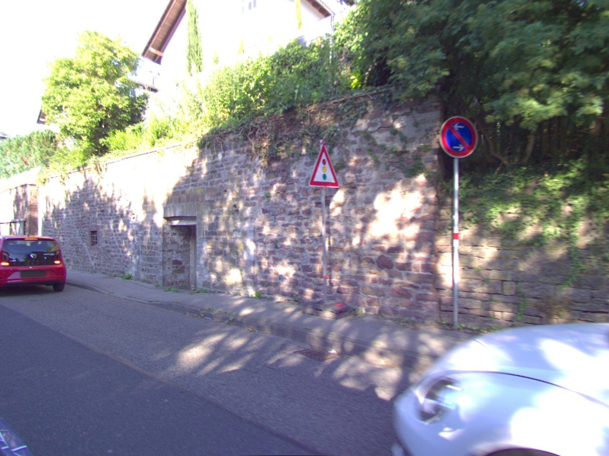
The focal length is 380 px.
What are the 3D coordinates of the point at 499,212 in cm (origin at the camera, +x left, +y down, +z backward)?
(-281, -22, -560)

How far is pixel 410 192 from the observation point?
6215 millimetres

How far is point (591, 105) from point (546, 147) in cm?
172

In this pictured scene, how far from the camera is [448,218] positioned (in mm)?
6053

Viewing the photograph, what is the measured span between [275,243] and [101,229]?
8.07 m

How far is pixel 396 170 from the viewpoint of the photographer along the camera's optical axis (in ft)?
20.9

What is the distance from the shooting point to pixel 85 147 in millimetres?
13160

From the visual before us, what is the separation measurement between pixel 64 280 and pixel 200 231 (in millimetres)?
3807

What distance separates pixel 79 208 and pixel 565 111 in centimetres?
1502

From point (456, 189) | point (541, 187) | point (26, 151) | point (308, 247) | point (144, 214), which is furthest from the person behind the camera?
point (26, 151)

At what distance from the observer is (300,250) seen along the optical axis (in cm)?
762

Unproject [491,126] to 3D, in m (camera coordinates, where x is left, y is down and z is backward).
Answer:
(-2.69, -1.43, -5.58)

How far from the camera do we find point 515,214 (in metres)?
5.53

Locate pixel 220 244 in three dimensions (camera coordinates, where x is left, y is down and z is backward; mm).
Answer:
(2027, 389, -9048)

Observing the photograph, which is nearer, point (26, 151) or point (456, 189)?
point (456, 189)

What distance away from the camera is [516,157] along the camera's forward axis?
19.5 ft

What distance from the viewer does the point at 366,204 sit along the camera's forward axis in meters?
6.61

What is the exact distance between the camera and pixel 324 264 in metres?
7.30

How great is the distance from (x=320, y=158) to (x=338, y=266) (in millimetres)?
1949

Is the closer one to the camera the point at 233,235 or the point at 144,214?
the point at 233,235

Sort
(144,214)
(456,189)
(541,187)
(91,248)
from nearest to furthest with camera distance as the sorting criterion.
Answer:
(541,187) < (456,189) < (144,214) < (91,248)

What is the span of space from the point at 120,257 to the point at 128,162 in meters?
3.05

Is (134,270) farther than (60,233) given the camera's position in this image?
No
